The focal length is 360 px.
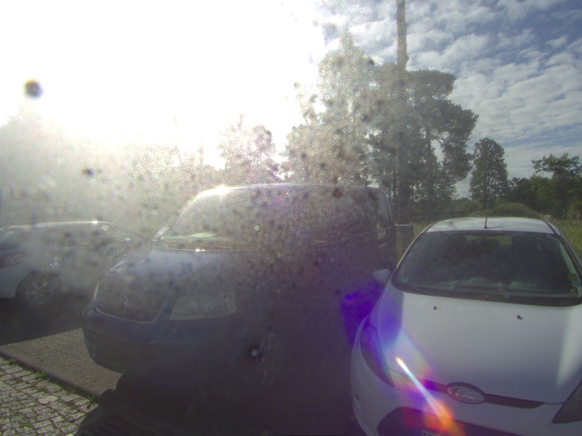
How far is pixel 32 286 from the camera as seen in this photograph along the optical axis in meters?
6.48

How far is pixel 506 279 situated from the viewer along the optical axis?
4214 millimetres

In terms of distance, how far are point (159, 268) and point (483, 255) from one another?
12.5ft

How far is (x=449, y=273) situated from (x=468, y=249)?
33 centimetres

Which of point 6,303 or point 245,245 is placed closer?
point 245,245

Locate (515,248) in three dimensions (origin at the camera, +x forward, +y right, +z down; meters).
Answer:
(3.51, 2.28, 0.30)

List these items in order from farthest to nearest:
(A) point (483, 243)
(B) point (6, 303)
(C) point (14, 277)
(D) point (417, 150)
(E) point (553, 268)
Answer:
(D) point (417, 150), (B) point (6, 303), (C) point (14, 277), (E) point (553, 268), (A) point (483, 243)

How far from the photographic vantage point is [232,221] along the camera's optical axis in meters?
5.05

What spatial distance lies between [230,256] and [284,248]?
0.53m

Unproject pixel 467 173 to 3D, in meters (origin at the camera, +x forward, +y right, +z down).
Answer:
(42.78, 21.59, -5.29)

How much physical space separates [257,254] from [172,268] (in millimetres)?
696

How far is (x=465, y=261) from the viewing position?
389 cm

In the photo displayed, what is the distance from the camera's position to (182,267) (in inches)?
119

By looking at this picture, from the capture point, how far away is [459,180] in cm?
4431

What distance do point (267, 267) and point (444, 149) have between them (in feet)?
155

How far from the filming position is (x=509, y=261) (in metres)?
4.24

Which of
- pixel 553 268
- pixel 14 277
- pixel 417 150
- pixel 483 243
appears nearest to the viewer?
pixel 483 243

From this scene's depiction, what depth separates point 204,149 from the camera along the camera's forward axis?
3454 cm

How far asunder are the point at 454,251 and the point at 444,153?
45738 millimetres

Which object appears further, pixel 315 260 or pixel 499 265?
pixel 499 265

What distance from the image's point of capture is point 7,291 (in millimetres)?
6173

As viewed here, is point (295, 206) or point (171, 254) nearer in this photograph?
point (171, 254)

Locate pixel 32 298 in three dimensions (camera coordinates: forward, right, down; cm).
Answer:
(657, -460, 138)
